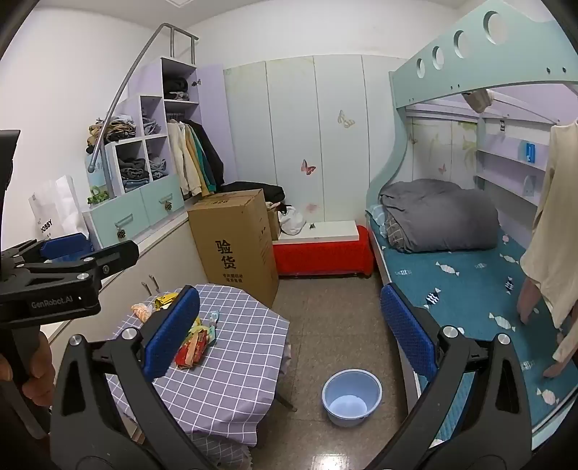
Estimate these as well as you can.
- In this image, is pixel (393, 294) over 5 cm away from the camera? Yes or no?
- Yes
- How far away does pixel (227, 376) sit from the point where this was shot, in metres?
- Around 0.414 m
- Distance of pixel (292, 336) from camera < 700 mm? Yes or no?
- No
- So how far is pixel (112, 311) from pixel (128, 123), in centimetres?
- Around 103.6 cm
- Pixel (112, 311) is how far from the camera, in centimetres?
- Around 70.3 cm
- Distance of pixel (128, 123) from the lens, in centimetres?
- Around 96.3 cm
